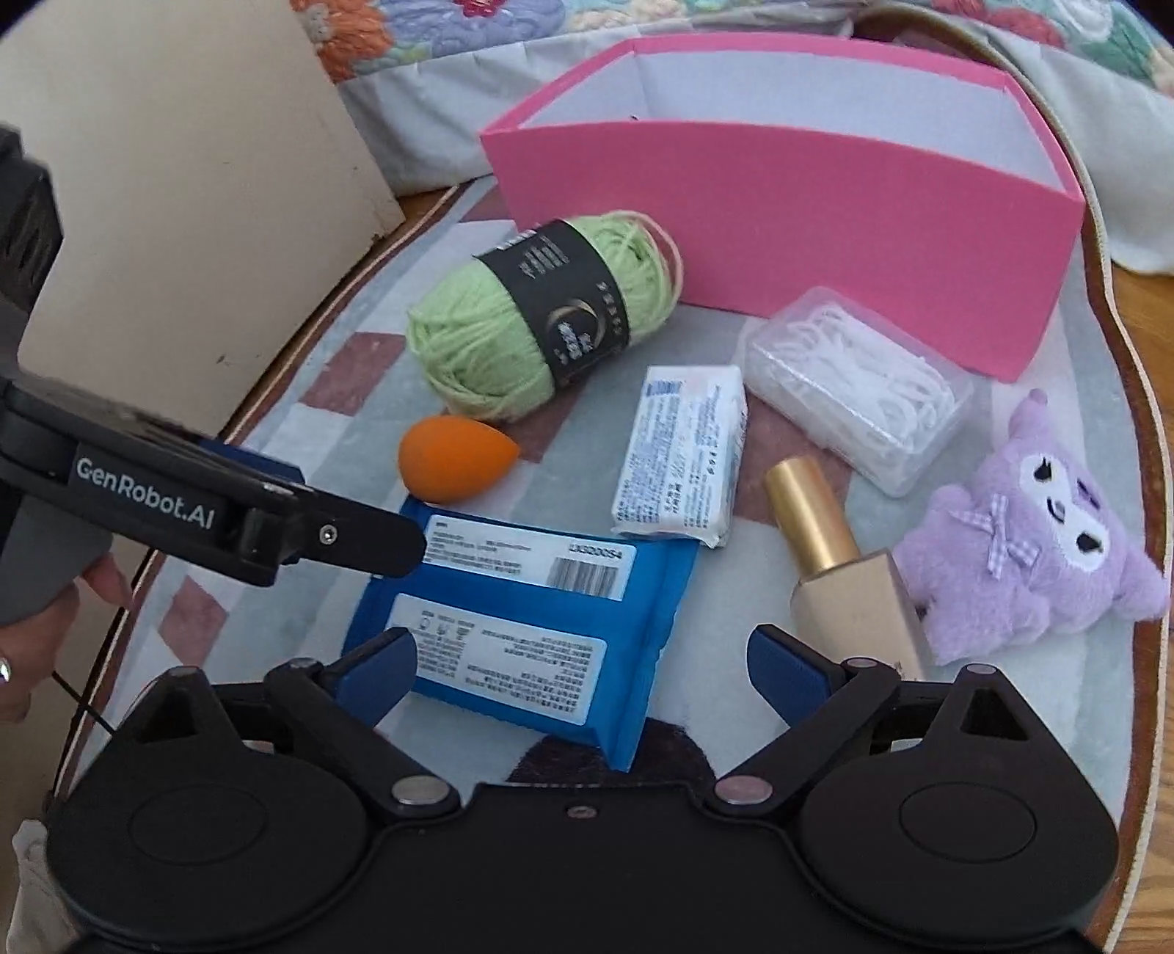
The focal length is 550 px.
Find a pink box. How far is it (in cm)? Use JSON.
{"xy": [902, 180], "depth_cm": 15.6}
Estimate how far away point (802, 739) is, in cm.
6.6
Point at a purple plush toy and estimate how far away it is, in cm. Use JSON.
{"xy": [1012, 555], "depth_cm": 13.8}
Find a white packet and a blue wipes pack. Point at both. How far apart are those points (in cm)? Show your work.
White packet: pixel (679, 478), depth ≈ 20.0 cm
Blue wipes pack: pixel (544, 630), depth ≈ 18.9 cm
Offset in the image plane ≈ 7.3 cm
Depth offset = 20.0 − 18.9 = 1.1 cm
Total distance = √(offset in the image plane² + depth offset²) = √(7.3² + 1.1²) = 7.4 cm
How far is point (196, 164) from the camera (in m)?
0.260
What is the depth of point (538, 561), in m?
0.203
